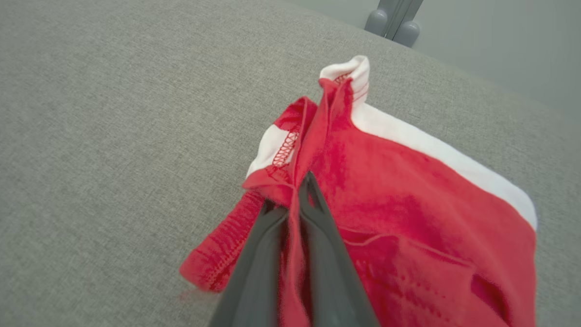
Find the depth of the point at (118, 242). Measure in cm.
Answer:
About 13.9cm.
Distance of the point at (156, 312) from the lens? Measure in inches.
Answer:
About 5.0in.
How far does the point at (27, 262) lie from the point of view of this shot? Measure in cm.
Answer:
About 13.3cm.
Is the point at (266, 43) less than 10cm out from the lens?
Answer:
Nope.
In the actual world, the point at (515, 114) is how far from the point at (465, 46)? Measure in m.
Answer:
About 0.323m.
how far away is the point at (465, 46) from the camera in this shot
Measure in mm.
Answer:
About 452mm.
